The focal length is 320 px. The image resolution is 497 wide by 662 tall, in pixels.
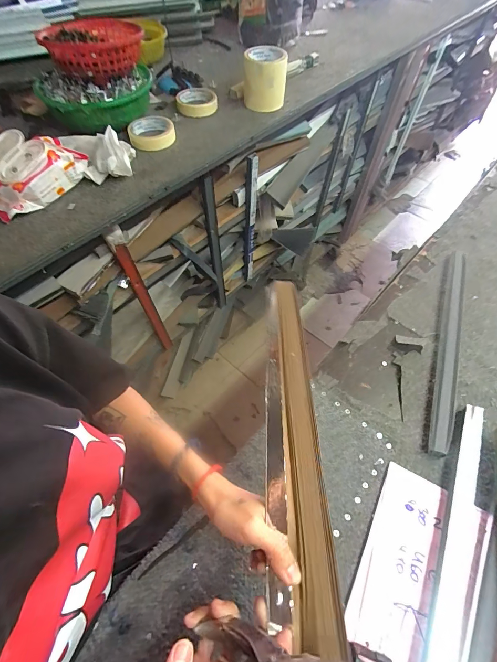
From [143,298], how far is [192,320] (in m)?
0.295

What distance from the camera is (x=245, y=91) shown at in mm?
734

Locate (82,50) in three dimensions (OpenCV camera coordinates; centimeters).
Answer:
(-27.3, -46.1, 52.5)

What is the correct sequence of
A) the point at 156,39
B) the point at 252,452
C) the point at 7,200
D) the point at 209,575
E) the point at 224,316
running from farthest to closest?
the point at 224,316
the point at 156,39
the point at 7,200
the point at 252,452
the point at 209,575

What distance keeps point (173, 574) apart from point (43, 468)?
24.6 centimetres

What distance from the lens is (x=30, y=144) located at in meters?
0.519

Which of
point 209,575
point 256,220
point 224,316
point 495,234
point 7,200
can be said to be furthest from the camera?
point 224,316

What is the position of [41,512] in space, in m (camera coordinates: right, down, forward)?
(-0.135, 0.118, 0.208)

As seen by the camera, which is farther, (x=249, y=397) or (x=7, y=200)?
(x=249, y=397)

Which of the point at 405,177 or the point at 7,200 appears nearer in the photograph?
the point at 7,200

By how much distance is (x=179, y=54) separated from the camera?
2.819ft

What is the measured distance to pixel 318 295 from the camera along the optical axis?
5.939 feet

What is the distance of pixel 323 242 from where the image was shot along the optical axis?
173.2 centimetres

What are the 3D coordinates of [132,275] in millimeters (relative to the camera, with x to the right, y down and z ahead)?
(-267, -127, 736)

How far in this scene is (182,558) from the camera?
377mm

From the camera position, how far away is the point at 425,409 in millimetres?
473

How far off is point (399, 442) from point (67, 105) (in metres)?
0.786

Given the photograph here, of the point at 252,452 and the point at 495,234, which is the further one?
the point at 495,234

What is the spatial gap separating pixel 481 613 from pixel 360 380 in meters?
0.284

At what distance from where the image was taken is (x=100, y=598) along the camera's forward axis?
321 mm

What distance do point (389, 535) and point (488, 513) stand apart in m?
0.128

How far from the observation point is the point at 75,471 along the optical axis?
9.25 inches

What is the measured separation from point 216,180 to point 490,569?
858 millimetres
